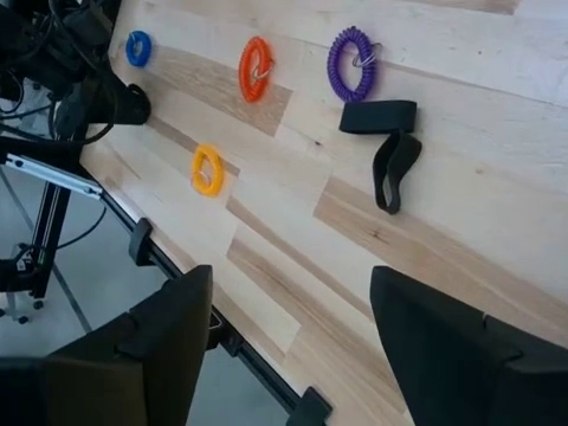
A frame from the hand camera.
* **more distant of the point at <114, 207> / the point at <19, 324>:** The point at <19, 324>.
* **deeper of the point at <412, 386> and the point at <66, 307>:** The point at <66, 307>.
* **the point at <249, 60> distance from the point at <114, 207>:** 31cm.
* **the point at <323, 381> depth estimate:** 32cm.
* **distant one of the point at <249, 60>, the point at <172, 76>:** The point at <172, 76>.
* **the point at <412, 386> to the point at <66, 307> dist:** 319cm.
* **true distance the point at <19, 324> to the point at <323, 381>:** 395cm.
